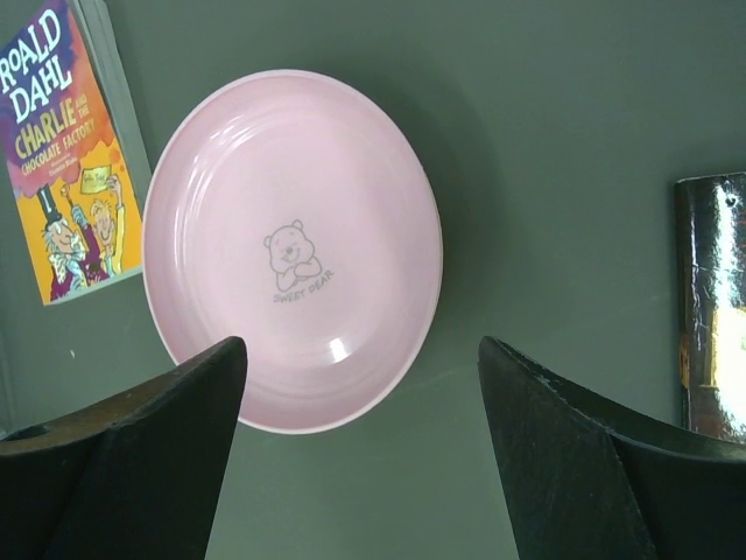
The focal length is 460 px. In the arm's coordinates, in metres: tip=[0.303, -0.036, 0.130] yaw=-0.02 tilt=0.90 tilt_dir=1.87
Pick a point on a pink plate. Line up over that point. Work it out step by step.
Pink plate: at (291, 238)
Spot straight below the gripper: (424, 320)
Gap right in the image ≈ -0.088 m
Gap up in the image ≈ 0.042 m
Image right, in the arm's axes = (cos(yaw), sin(yaw)) = (cos(-0.02), sin(-0.02)) = (1.000, -0.020)
Image up, in the arm's axes = (-sin(yaw), cos(yaw)) = (0.020, 1.000)
Move = gap right · image right + gap up · image up = -0.088 · (1.000, -0.020) + 0.042 · (0.020, 1.000) = (-0.087, 0.044) m
Goal = tip + move = (0.303, -0.036) + (-0.087, 0.044) = (0.216, 0.008) m
Length of the move = √((-0.087)² + 0.044²) = 0.097 m
Lined up already (within 0.02 m)? 0.097 ≥ 0.02, so no
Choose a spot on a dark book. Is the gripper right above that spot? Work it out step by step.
Dark book: at (711, 203)
Spot straight below the gripper: (424, 320)
Gap right in the image ≈ 0.123 m
Gap up in the image ≈ 0.053 m
Image right, in the arm's axes = (cos(yaw), sin(yaw)) = (cos(-0.02), sin(-0.02)) = (1.000, -0.020)
Image up, in the arm's axes = (-sin(yaw), cos(yaw)) = (0.020, 1.000)
Move = gap right · image right + gap up · image up = 0.123 · (1.000, -0.020) + 0.053 · (0.020, 1.000) = (0.124, 0.051) m
Goal = tip + move = (0.303, -0.036) + (0.124, 0.051) = (0.427, 0.015) m
Length of the move = √(0.124² + 0.051²) = 0.134 m
Lined up (within 0.02 m)? 0.134 ≥ 0.02, so no
